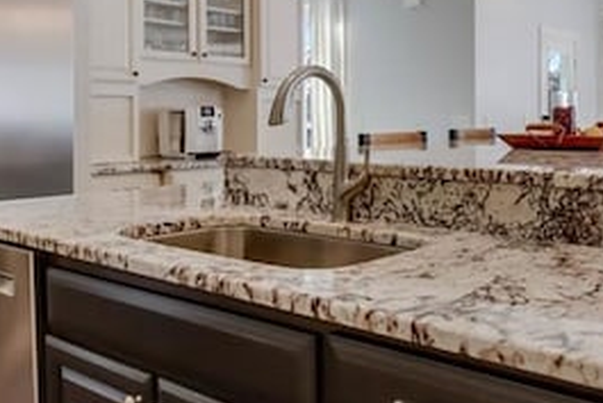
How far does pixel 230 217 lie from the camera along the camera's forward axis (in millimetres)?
1960

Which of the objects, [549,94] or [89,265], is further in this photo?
[549,94]

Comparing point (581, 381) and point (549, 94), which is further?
point (549, 94)

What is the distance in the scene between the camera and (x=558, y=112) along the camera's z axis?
1936 millimetres

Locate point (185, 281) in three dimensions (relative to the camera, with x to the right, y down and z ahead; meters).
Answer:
(-0.20, 0.13, 1.33)

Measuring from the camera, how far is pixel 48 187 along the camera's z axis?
3.47 m

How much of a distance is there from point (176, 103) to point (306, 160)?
308cm

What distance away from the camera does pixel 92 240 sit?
163 cm

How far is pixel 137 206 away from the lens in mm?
2210

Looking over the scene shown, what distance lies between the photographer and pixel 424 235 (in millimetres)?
1558

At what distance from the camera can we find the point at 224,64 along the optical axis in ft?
15.4

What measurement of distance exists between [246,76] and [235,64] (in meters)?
0.14

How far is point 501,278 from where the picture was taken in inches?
46.5

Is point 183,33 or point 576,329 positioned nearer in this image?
point 576,329

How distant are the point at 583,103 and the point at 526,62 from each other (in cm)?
157

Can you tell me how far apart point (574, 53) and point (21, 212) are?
6.46 metres

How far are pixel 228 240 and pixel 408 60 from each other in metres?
4.58

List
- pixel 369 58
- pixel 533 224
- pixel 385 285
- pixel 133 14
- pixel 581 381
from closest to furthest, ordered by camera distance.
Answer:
1. pixel 581 381
2. pixel 385 285
3. pixel 533 224
4. pixel 133 14
5. pixel 369 58

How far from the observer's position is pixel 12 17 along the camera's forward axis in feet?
10.8

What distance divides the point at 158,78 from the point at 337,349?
137 inches

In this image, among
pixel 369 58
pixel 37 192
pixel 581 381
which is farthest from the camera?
pixel 369 58

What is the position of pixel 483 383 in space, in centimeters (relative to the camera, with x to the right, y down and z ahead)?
(24, 24, 93)

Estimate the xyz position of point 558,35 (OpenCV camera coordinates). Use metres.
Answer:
(2.64, -1.71, 6.84)
